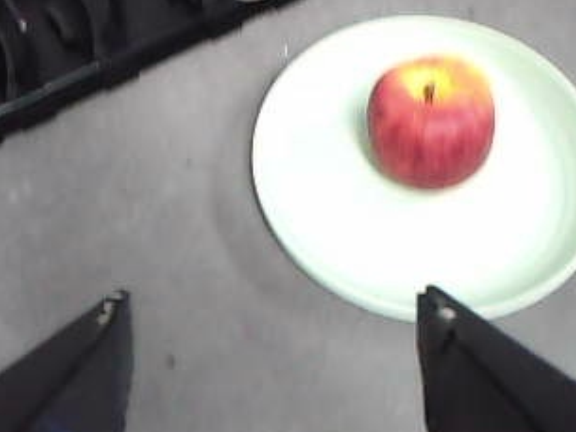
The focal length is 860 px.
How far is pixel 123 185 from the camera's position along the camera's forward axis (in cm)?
51.0

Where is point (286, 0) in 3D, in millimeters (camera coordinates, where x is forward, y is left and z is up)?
(569, 1, 146)

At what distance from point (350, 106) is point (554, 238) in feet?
0.47

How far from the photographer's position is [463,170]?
1.589ft

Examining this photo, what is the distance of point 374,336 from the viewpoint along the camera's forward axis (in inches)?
18.26

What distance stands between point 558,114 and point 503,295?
12.3 centimetres

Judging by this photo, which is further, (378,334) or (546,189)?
(546,189)

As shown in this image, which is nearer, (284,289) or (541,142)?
(284,289)

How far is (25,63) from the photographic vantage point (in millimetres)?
526

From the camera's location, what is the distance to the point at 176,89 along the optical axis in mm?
542

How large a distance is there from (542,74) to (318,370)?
0.750 feet

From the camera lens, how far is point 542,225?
488mm

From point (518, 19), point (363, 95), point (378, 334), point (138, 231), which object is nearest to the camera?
point (378, 334)

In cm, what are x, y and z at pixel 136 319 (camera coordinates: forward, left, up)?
(47.0, 8.2, -5.6)

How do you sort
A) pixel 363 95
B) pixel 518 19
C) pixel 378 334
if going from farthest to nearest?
1. pixel 518 19
2. pixel 363 95
3. pixel 378 334

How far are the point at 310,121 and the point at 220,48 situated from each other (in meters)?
0.09

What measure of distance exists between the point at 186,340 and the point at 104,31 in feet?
0.68

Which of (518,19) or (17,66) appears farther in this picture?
(518,19)

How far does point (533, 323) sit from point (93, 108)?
29.1 cm

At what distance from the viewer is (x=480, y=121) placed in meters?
0.47

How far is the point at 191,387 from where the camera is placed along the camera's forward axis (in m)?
0.45

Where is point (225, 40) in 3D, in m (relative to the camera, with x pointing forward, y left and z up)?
(0.561, 0.041, 0.117)

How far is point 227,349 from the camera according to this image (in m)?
0.46
